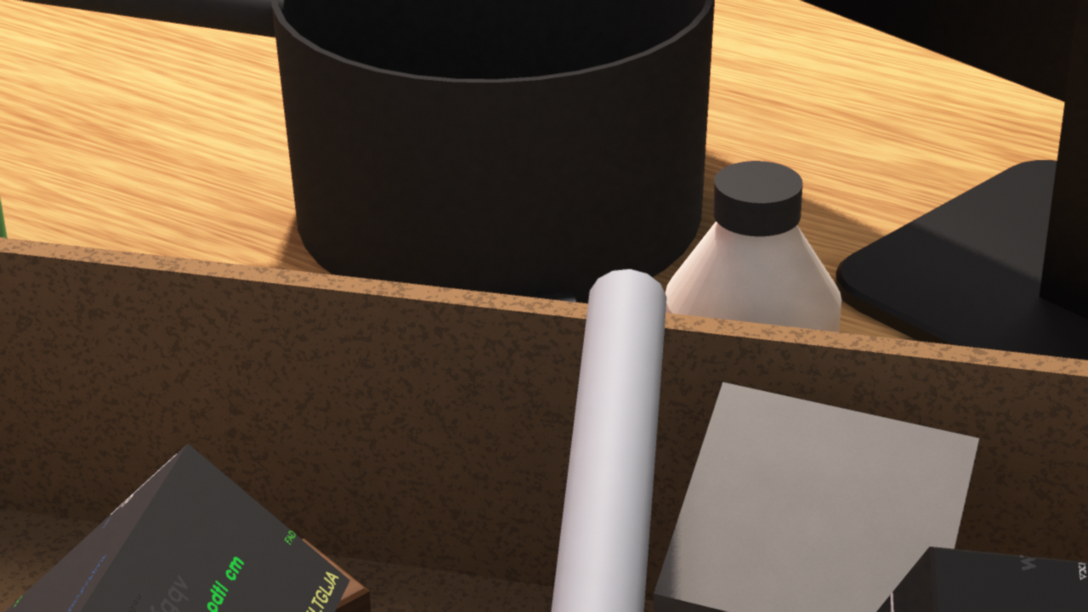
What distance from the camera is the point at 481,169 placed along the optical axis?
2.928 ft

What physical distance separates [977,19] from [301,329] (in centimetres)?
35.8

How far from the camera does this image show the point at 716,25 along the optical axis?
1.188 meters

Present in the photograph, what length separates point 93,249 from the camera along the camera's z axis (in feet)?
2.455

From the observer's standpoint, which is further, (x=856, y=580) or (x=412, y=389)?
(x=412, y=389)

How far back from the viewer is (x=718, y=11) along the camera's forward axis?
1.205 metres

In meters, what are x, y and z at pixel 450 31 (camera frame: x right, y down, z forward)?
(-0.047, -0.138, 1.066)

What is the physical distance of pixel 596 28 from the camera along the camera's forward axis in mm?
1055

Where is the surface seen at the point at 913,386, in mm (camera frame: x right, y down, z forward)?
(120, 26, 690)

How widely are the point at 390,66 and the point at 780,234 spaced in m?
0.388

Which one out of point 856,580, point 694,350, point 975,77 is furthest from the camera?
point 975,77

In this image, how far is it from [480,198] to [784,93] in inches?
10.72

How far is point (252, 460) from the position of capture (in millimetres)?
772

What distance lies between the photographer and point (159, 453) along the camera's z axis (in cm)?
78.0

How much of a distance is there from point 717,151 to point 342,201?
220mm

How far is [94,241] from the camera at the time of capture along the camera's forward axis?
992 mm

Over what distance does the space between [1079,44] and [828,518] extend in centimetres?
30.5

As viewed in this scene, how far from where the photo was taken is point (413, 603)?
76.3 cm

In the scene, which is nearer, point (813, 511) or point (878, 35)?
point (813, 511)

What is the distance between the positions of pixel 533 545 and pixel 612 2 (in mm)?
368

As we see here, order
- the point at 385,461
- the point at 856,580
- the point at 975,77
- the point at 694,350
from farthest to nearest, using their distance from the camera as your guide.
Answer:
the point at 975,77
the point at 385,461
the point at 694,350
the point at 856,580

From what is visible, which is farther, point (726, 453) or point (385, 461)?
point (385, 461)

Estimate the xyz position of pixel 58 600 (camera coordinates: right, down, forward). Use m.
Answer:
(-0.129, 0.078, 0.561)
